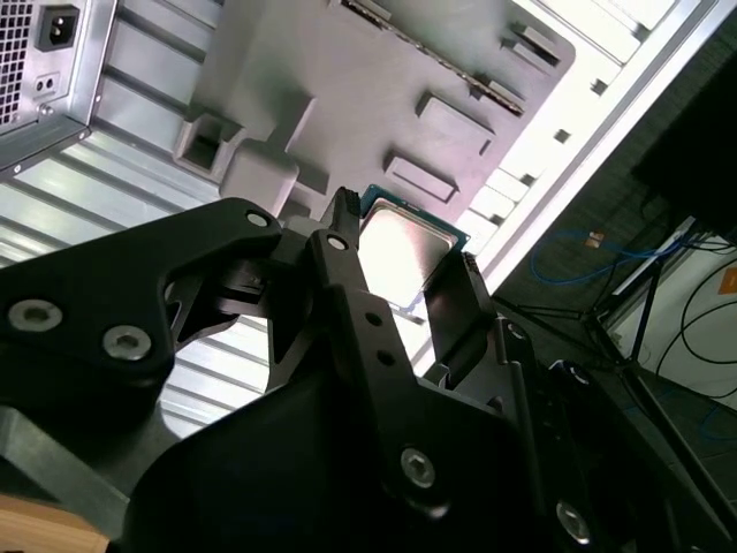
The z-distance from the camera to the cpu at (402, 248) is 6 in.
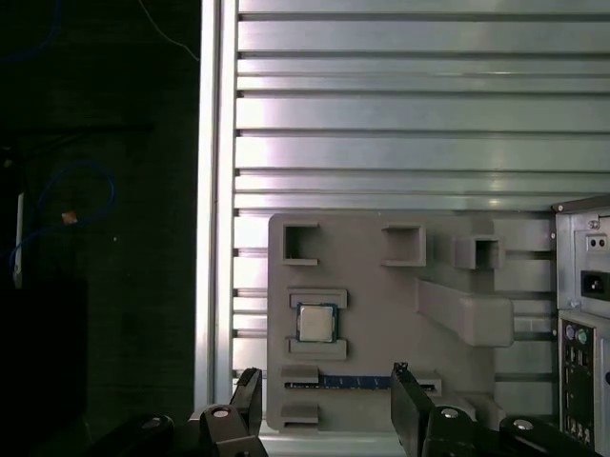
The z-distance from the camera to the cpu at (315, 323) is 14 in.
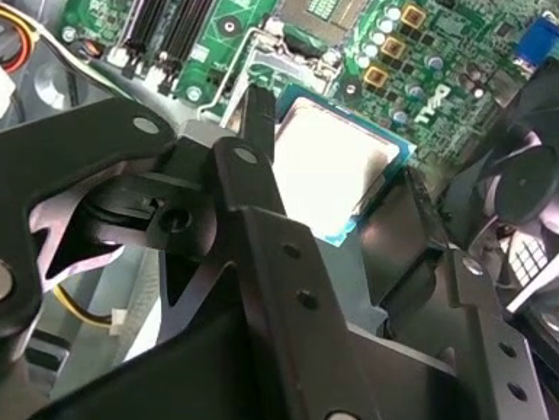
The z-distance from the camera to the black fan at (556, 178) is 9 in.
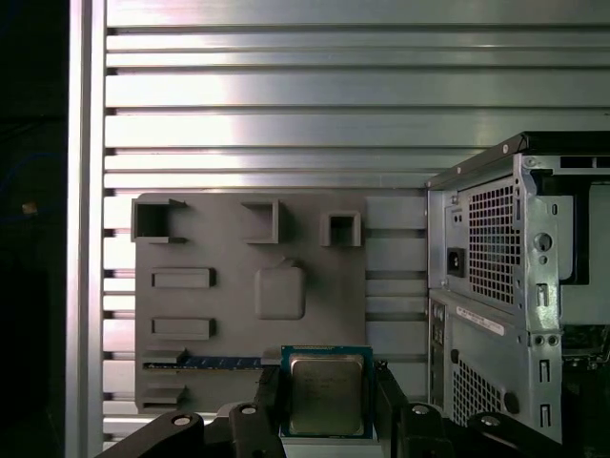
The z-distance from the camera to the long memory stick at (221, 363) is 14 in.
